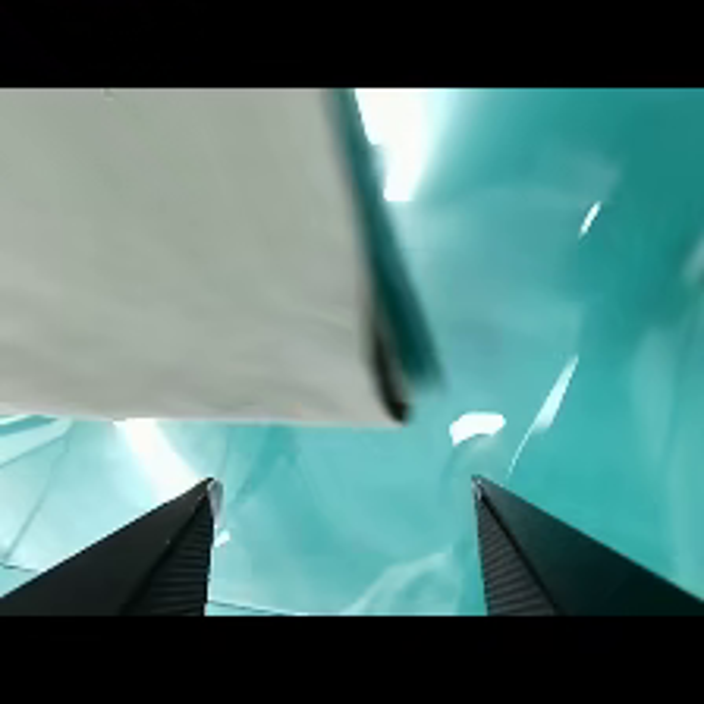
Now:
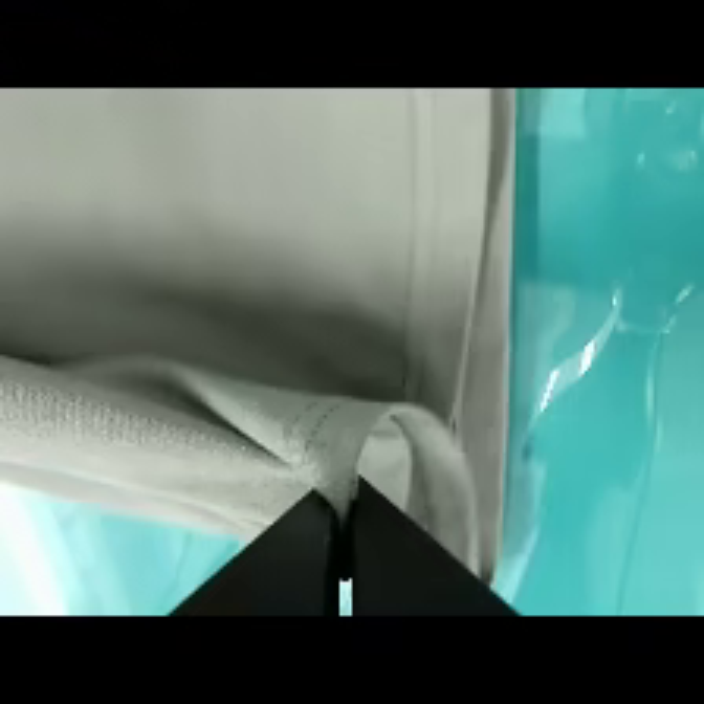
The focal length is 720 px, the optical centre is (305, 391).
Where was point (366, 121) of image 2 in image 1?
out of view
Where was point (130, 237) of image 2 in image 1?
out of view
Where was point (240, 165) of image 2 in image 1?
out of view
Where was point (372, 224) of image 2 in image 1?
out of view
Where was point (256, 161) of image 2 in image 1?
out of view
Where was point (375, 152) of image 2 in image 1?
out of view
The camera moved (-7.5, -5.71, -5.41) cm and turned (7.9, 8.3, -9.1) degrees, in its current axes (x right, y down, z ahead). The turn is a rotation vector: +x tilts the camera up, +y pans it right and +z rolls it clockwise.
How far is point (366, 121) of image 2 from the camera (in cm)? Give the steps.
Match in image 1: out of view, so can't triangulate
Estimated depth ≈ 18.9 cm
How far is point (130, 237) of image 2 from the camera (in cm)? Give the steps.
Match in image 1: out of view, so can't triangulate
Estimated depth ≈ 21.3 cm
